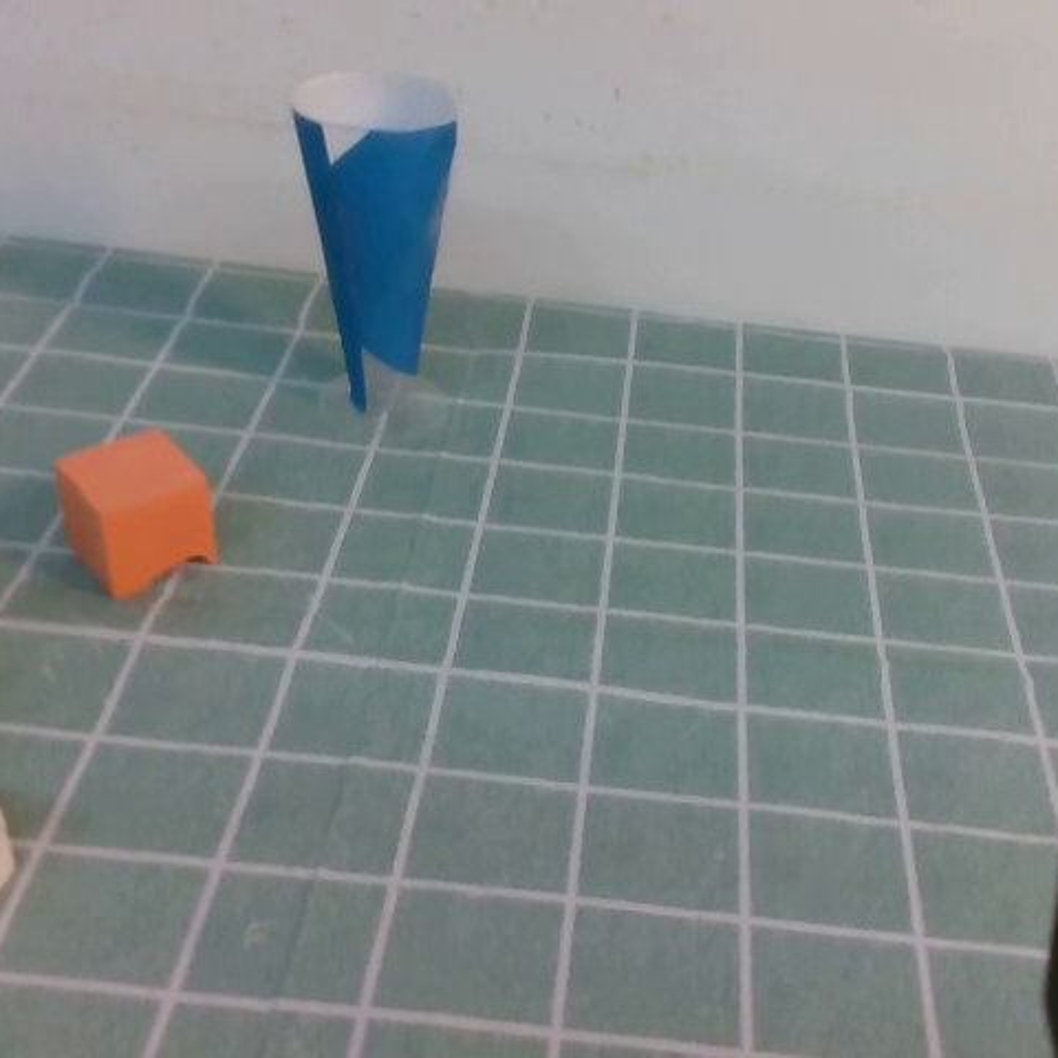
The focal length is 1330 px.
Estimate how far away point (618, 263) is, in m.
0.617
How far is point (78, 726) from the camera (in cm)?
41.6
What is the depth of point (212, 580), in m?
0.469
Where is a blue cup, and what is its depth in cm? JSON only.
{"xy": [375, 133], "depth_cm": 44.0}
